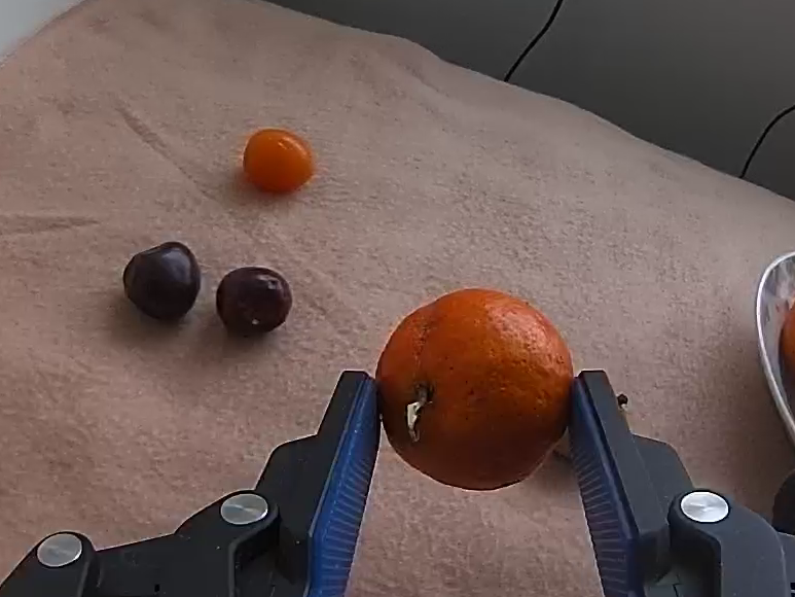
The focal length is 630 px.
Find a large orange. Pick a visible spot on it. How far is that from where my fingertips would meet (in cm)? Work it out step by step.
Where the fingertips would meet: at (472, 390), depth ~ 13.1 cm
Large orange: at (477, 370), depth ~ 11.3 cm
Forward = object depth - fingertip depth = 11.3 - 13.1 = -1.8 cm
Right of the fingertips ~ 0.1 cm
Down from the fingertips ~ -0.9 cm
Total distance = sqrt(forward**2 + right**2 + down**2) = sqrt((-1.8)**2 + 0.1**2 + (-0.9)**2) = 2.0 cm
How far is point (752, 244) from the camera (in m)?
0.35
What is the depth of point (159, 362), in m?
0.17
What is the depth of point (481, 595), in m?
0.15
